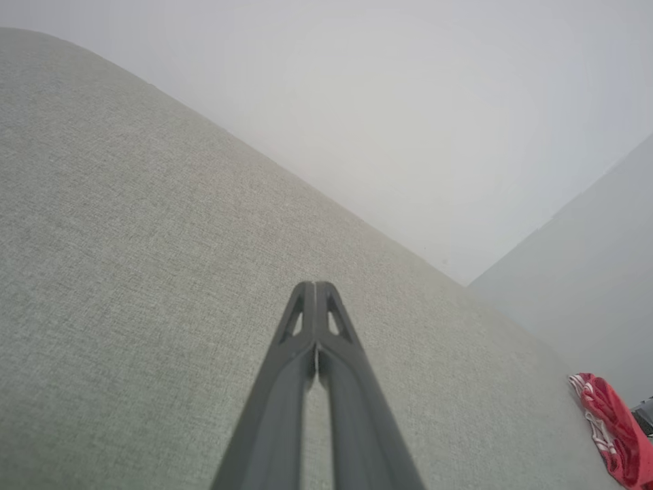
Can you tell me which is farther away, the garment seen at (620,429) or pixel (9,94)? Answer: the garment seen at (620,429)
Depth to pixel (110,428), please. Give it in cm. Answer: 15 centimetres
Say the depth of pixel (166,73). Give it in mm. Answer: 598 millimetres
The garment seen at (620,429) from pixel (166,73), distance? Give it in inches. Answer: 36 inches
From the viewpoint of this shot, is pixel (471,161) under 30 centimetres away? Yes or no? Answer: no
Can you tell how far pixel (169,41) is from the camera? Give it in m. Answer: 0.57 metres
